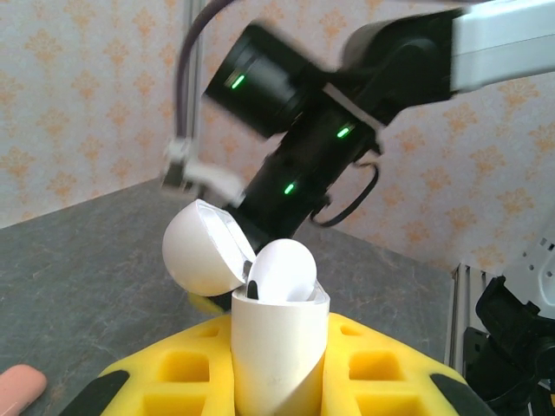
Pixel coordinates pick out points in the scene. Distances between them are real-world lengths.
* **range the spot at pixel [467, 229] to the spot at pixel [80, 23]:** 32.7 in
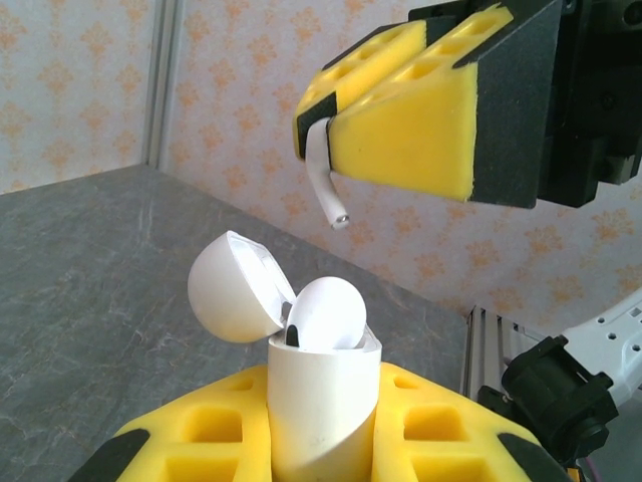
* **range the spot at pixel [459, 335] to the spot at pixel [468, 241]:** 6.5 in
